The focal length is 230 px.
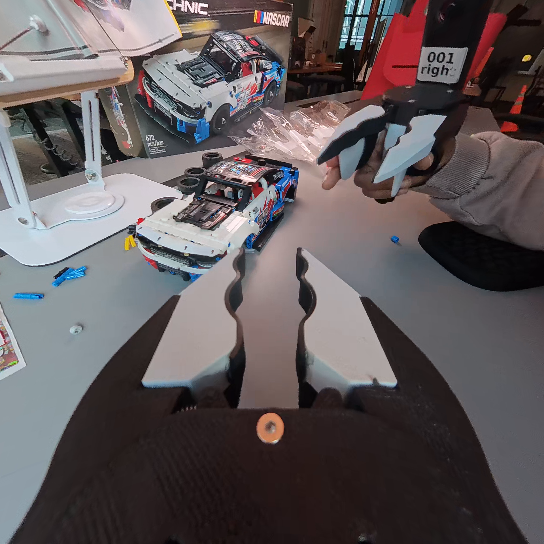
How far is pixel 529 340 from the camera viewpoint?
0.732ft

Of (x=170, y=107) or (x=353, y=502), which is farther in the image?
(x=170, y=107)

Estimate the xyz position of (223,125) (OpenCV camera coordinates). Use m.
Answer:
(-0.117, -0.358, 0.557)

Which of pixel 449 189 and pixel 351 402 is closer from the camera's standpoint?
pixel 351 402

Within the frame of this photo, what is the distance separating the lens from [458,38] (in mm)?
199

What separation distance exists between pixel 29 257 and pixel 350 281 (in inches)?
14.45

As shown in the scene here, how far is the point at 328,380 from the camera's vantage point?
0.221 ft

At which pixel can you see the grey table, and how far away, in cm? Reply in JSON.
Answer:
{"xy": [377, 275], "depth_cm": 27.9}

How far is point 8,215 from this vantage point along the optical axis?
0.312 m

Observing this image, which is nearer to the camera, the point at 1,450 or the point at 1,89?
the point at 1,450

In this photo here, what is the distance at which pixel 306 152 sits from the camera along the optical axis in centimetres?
48.6

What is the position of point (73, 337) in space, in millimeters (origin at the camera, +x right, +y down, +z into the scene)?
(-172, 57, 198)

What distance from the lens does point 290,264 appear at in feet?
0.930

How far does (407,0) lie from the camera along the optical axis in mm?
4577

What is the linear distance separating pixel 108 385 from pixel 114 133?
1.977ft

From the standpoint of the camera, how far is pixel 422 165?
239 mm

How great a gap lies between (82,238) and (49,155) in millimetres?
1789

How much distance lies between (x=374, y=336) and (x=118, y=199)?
1.347 feet
